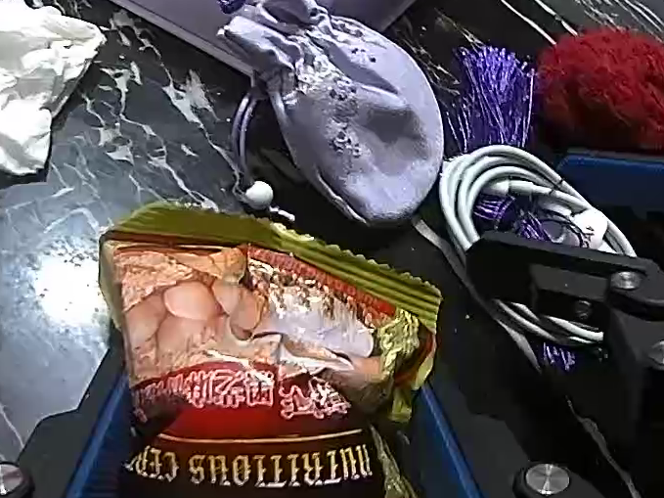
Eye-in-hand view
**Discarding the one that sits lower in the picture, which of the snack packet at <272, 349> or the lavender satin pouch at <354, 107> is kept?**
The lavender satin pouch.

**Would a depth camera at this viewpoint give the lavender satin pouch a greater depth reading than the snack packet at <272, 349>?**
Yes.

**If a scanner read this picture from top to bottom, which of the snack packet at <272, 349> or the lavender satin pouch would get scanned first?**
The lavender satin pouch.

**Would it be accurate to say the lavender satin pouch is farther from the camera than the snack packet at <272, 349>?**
Yes.

